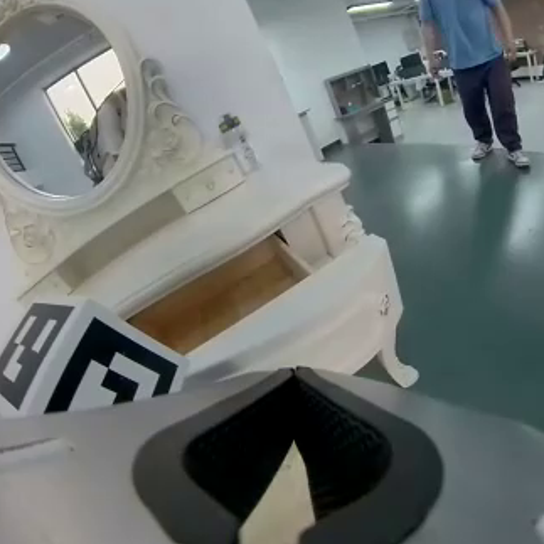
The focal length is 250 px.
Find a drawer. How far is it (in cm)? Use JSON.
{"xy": [223, 176], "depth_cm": 59.3}
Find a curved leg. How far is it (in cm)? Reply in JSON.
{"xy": [405, 376], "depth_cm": 72.3}
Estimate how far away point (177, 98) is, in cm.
59.0
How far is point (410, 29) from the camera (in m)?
4.652
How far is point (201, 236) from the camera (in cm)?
42.4
